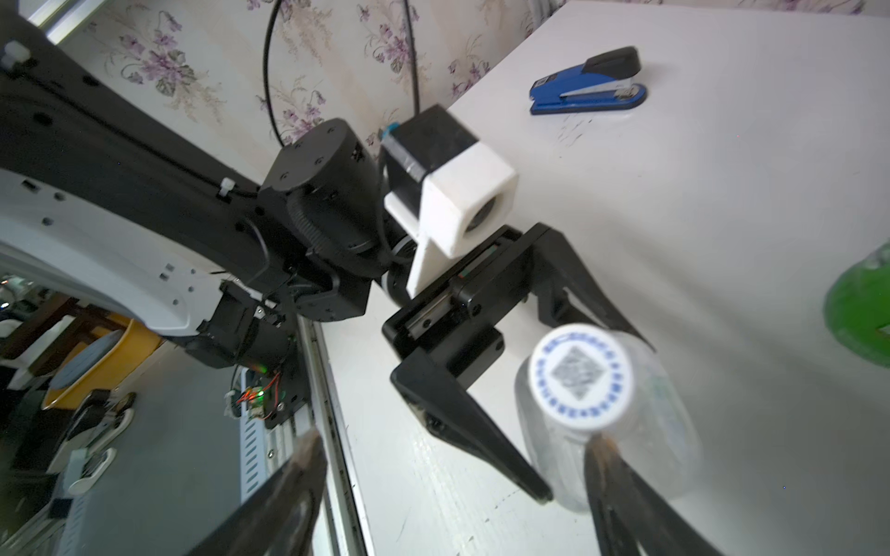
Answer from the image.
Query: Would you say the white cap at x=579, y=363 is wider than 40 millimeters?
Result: no
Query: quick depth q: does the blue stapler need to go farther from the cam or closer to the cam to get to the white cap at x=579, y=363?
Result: closer
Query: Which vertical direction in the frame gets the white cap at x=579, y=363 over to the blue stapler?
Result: up
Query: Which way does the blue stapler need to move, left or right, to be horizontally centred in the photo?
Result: left
